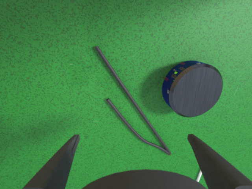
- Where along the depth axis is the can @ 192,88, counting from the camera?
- roughly 8.2 inches
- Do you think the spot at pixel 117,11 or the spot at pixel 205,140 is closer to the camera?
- the spot at pixel 117,11
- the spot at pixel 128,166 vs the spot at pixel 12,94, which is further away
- the spot at pixel 128,166
